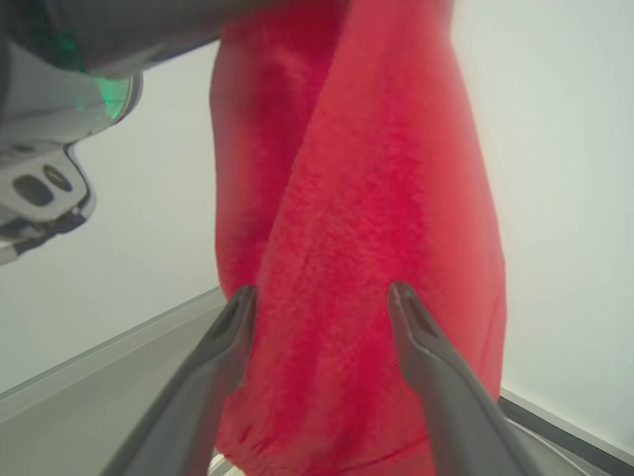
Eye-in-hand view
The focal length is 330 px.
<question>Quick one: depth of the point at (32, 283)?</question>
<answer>578 mm</answer>
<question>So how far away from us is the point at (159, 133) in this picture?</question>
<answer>675 mm</answer>
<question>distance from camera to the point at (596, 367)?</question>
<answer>517 mm</answer>
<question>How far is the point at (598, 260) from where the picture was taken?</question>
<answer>475 mm</answer>
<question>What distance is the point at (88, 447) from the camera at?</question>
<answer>574 mm</answer>
